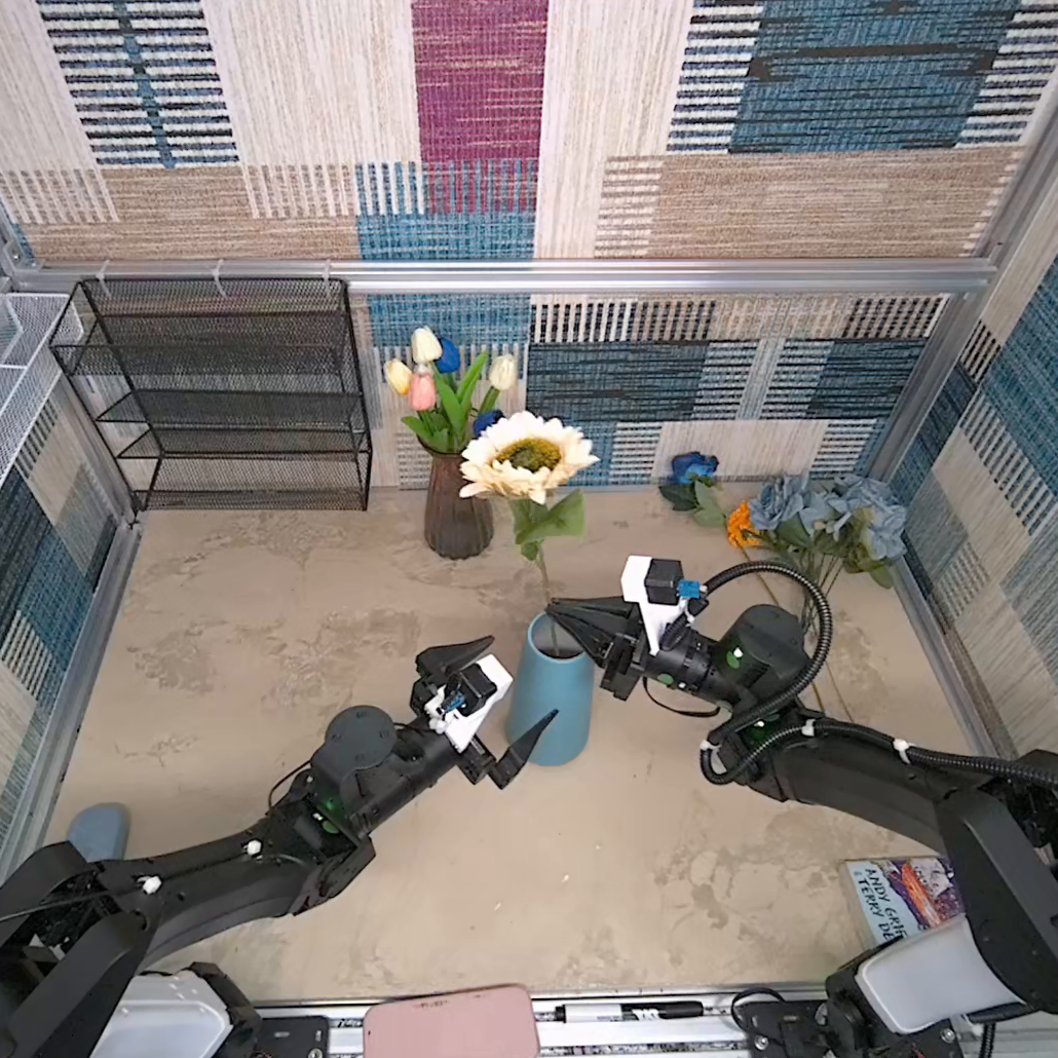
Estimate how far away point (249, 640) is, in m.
1.066
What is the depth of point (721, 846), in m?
0.885
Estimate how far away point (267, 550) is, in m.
1.171
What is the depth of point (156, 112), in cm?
82.6
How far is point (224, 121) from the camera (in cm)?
83.9
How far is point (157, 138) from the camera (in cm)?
84.8
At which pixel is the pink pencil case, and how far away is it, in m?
(449, 1036), 0.753 m
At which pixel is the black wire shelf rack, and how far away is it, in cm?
(215, 392), 112.9 cm
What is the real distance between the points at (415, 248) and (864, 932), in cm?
92.5
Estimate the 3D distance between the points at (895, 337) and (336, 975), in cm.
107.9
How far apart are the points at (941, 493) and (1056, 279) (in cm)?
31.7
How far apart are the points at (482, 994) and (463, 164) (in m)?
0.888
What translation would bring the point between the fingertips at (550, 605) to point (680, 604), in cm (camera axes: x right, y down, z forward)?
10.4, -0.5, -9.0
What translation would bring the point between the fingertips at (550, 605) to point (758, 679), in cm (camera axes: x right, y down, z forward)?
16.7, 5.8, -10.2
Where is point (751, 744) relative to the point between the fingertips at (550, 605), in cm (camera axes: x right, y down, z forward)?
16.6, 11.6, -8.6
